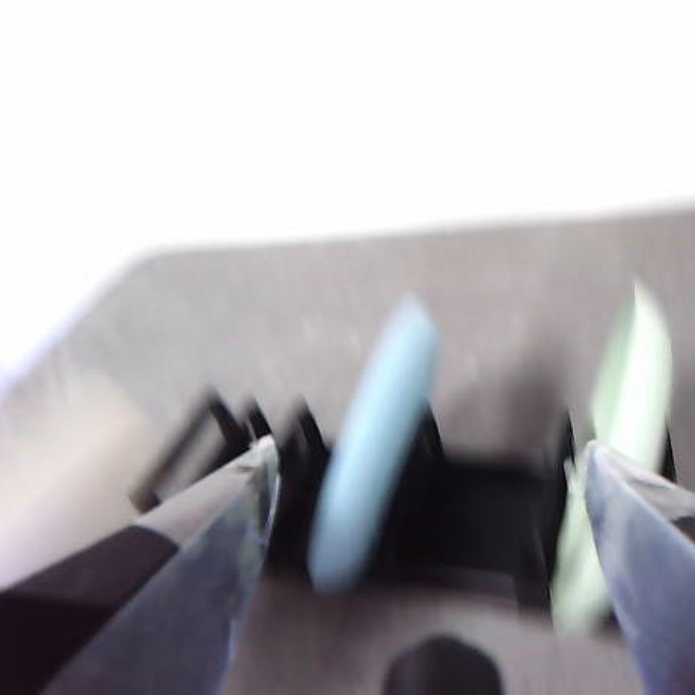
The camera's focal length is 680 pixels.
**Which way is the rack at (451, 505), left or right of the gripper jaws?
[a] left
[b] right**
[b] right

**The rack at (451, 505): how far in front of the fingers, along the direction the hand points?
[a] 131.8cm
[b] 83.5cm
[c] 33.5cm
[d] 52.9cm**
[c] 33.5cm

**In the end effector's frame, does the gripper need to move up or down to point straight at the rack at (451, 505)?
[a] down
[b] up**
[a] down

